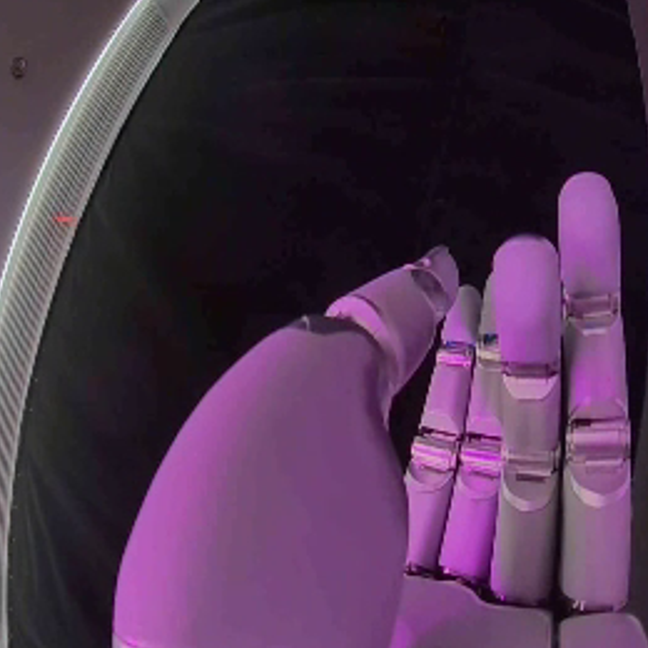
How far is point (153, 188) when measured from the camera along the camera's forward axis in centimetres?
107.6

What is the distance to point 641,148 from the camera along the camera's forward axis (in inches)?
20.02

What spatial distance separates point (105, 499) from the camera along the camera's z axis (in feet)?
2.85

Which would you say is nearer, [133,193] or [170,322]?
[170,322]

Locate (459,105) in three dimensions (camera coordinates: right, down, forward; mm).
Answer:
(301, -418, 698)

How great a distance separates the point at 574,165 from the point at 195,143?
1.07 meters

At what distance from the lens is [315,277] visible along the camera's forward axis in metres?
0.73

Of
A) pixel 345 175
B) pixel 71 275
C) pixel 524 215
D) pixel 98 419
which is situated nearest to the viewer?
pixel 524 215

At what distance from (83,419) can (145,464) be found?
363 millimetres

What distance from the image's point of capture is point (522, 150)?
61.7 cm

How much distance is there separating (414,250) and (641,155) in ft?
1.85

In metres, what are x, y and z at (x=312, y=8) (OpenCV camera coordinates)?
(-0.064, -0.861, 0.991)

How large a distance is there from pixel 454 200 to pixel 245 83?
0.77 m

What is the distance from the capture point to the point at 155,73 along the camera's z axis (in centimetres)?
133.8

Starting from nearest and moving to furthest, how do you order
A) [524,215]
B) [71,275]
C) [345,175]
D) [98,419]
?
[524,215], [345,175], [98,419], [71,275]

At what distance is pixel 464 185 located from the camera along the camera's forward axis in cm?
64.9

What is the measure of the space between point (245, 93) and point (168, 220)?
39.6 centimetres

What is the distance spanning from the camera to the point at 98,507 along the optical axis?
0.88 meters

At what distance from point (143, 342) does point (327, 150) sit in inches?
25.90

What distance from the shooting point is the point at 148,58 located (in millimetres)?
1358

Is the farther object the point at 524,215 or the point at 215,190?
the point at 215,190

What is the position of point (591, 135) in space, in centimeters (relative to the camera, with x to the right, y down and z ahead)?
(57.2, -36.0, 56.2)

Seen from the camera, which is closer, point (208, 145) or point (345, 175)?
point (345, 175)
